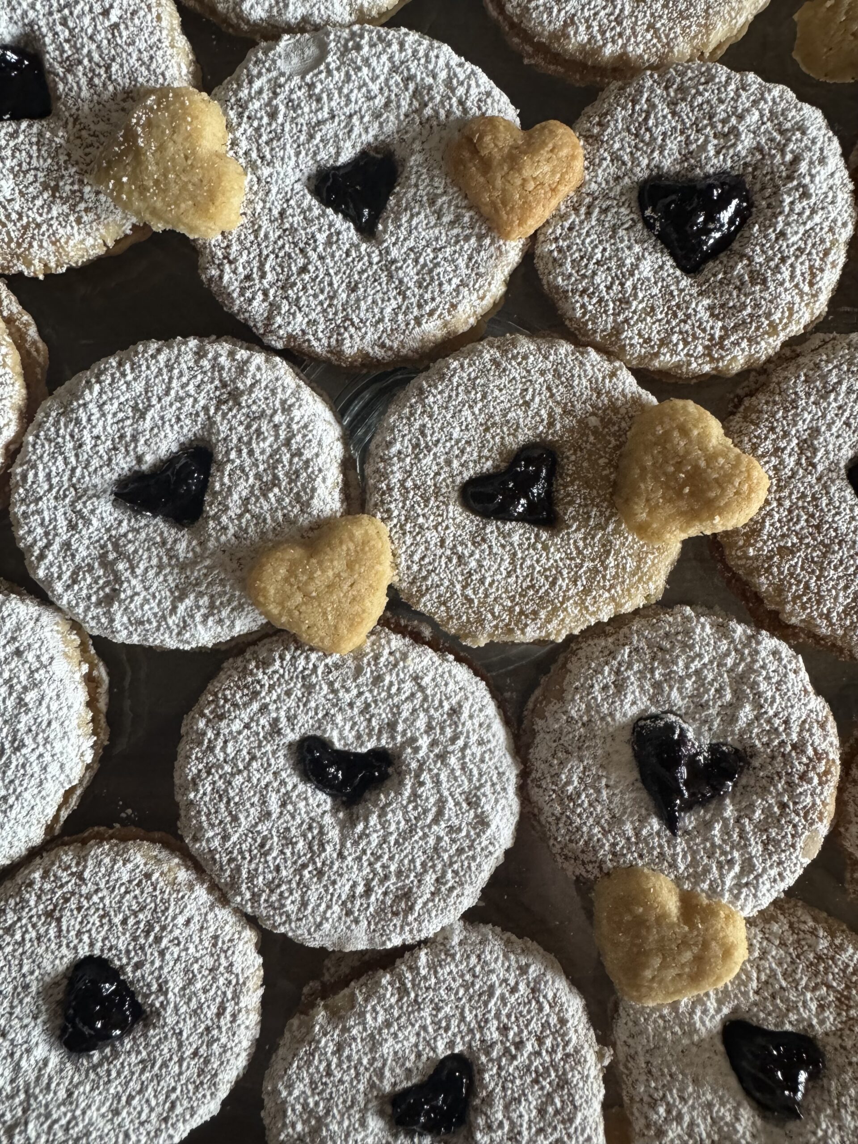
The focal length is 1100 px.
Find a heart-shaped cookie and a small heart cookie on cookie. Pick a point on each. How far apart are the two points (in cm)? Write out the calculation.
Heart-shaped cookie: at (684, 476), depth ~ 17.5 cm
Small heart cookie on cookie: at (326, 582), depth ~ 17.5 cm
Difference in the image plane ~ 6.0 cm
Depth difference = 17.5 - 17.5 = 0.0 cm
Total distance = sqrt(difference in the image plane**2 + depth difference**2) = sqrt(6.0**2 + 0.0**2) = 6.0 cm
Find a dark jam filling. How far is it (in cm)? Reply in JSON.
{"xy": [682, 765], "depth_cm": 18.5}
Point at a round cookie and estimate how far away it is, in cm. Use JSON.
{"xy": [339, 834], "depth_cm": 18.7}
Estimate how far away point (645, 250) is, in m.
0.187
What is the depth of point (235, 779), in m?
0.188
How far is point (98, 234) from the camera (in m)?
0.190
